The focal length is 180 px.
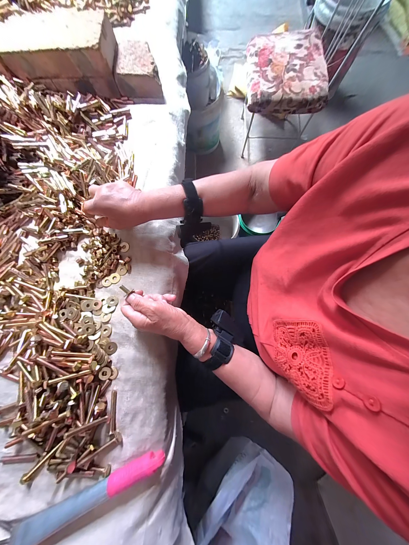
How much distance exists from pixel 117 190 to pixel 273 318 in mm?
346

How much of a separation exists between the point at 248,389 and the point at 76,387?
29.0 cm

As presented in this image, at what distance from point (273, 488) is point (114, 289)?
2.438 ft

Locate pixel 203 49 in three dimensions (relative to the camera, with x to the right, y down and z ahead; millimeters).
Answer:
(-3, -893, 710)

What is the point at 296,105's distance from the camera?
0.705m

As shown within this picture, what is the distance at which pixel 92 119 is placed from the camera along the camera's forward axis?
1.379 ft

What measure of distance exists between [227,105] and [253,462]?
1721mm

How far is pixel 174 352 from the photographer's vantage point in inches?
13.66

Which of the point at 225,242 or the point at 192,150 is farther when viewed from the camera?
the point at 192,150

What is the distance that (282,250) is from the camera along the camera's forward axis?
0.289 metres

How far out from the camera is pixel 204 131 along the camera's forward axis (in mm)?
902

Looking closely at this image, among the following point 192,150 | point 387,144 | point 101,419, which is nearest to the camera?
point 387,144

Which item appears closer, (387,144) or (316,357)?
(387,144)

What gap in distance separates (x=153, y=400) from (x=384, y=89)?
77.93 inches

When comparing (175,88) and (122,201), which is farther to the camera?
(175,88)

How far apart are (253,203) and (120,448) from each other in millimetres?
485

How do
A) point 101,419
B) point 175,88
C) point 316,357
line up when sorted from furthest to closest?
point 175,88 > point 101,419 > point 316,357

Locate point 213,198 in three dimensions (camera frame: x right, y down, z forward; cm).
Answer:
(1.7, -13.4, 32.2)

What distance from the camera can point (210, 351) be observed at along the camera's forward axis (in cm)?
29.1

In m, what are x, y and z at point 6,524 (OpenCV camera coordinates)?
(-0.303, 0.387, 0.272)

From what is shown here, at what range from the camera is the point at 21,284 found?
35.6 centimetres

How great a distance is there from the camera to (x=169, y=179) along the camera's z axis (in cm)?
42.0

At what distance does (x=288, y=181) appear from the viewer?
256mm
